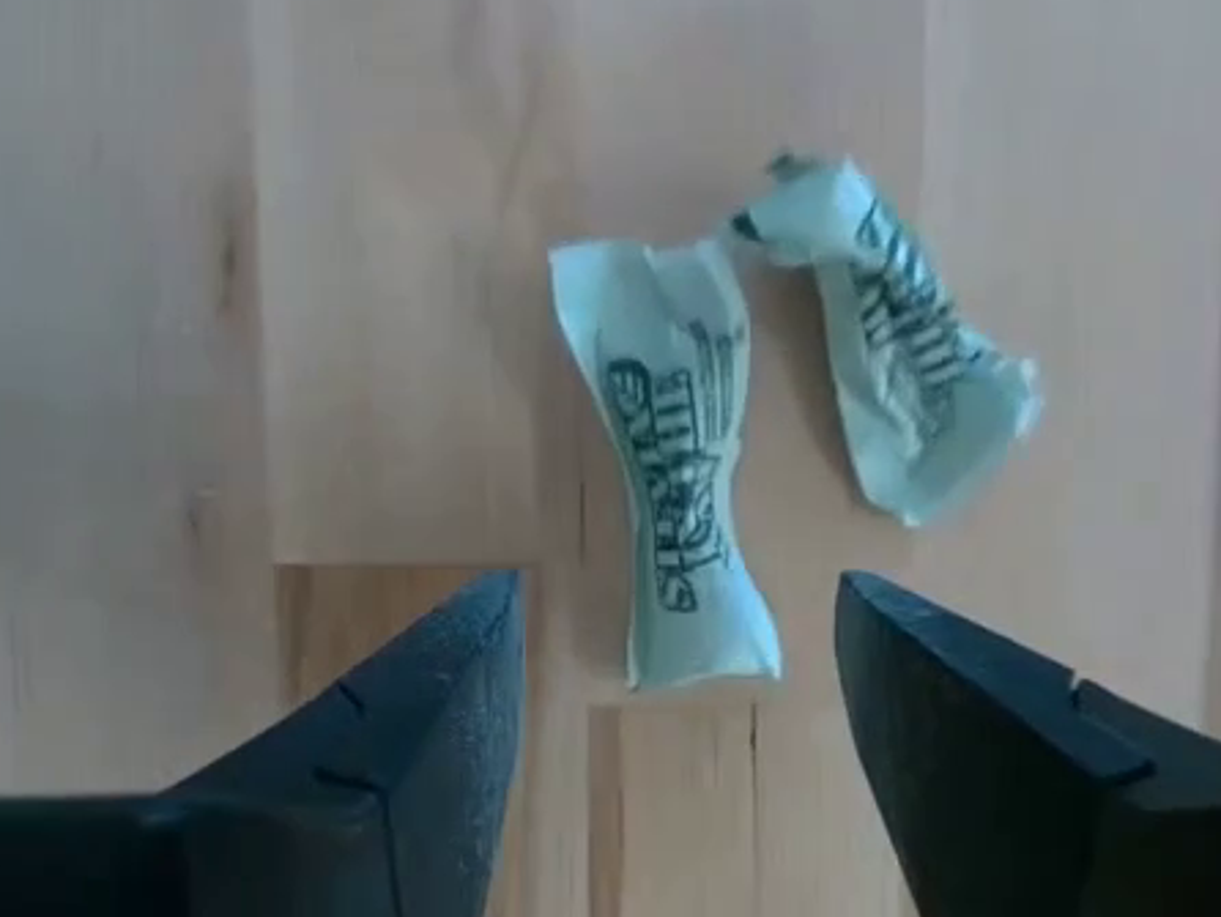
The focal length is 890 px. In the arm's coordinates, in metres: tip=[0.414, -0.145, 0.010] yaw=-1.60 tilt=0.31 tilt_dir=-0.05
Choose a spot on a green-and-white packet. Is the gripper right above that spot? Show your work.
Green-and-white packet: at (650, 302)
Where the gripper would land: (686, 587)
Error right in the picture ≈ -0.005 m
Error up in the picture ≈ 0.037 m
Picture right, in the arm's axes = (cos(yaw), sin(yaw)) = (cos(-1.60), sin(-1.60)) = (-0.029, -1.000)
Picture up, in the arm's axes = (-sin(yaw), cos(yaw)) = (1.000, -0.029)
Move = error right * picture right + error up * picture up = -0.005 * (-0.029, -1.000) + 0.037 * (1.000, -0.029) = (0.037, 0.004) m
Goal = tip + move = (0.414, -0.145) + (0.037, 0.004) = (0.451, -0.141) m
Distance to move = sqrt(0.037^2 + 0.004^2) = 0.037 m
Lined up (within 0.02 m)? 0.037 >= 0.02, so no
